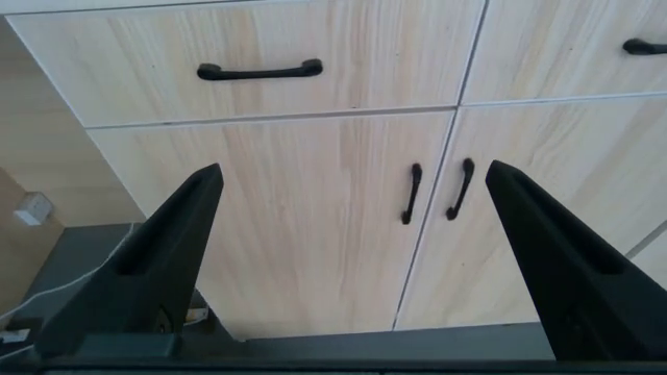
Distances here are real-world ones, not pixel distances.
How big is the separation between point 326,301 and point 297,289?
4.30 inches

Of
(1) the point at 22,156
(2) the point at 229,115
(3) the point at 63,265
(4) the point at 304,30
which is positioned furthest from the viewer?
(3) the point at 63,265

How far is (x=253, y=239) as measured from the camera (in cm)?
60.3

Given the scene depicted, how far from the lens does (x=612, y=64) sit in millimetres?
409

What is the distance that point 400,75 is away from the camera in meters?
0.38

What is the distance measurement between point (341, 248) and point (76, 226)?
1.26m

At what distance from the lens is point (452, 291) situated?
2.782 feet

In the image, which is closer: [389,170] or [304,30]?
[304,30]

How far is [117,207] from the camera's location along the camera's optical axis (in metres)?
1.31

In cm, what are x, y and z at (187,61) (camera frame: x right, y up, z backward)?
(-14.4, 12.5, -34.2)

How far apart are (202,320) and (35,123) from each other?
0.78 m

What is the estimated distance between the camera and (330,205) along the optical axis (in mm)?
543

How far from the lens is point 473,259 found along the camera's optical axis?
28.94 inches

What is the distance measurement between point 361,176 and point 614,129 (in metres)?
0.38

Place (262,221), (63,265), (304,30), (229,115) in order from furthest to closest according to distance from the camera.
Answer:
(63,265) → (262,221) → (229,115) → (304,30)

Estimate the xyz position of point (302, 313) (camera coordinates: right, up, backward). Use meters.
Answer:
(-0.076, -0.331, -0.895)

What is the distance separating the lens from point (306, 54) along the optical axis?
347 millimetres

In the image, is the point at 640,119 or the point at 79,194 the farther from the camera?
the point at 79,194

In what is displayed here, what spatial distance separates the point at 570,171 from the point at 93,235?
1.54m

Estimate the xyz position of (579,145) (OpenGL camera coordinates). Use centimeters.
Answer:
(37.2, 6.2, -51.1)

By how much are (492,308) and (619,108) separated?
2.229ft

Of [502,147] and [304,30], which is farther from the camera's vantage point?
[502,147]

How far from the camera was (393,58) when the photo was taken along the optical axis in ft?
1.18
